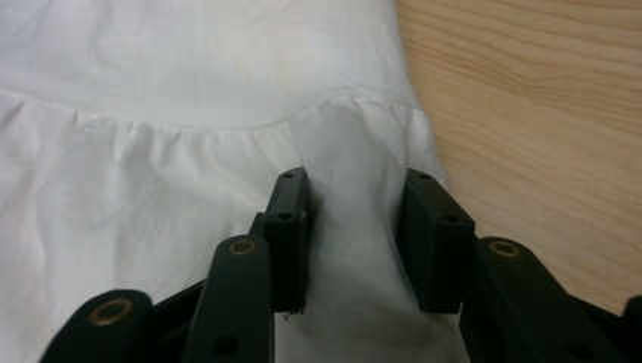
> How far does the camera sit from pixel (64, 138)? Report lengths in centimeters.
The distance between the lens and pixel (64, 138) is 13.6 centimeters.
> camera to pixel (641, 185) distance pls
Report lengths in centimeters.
In this image, the depth of pixel (641, 185) is roughly 11.9 centimeters.
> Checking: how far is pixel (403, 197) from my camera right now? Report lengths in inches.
Measured from the camera, pixel (403, 197) is 3.6 inches away.
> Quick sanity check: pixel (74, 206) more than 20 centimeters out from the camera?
no
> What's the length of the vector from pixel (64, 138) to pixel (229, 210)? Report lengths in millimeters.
The distance from pixel (64, 138) to pixel (229, 210) is 86 millimeters.
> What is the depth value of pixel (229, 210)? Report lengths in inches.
The depth of pixel (229, 210) is 4.3 inches.
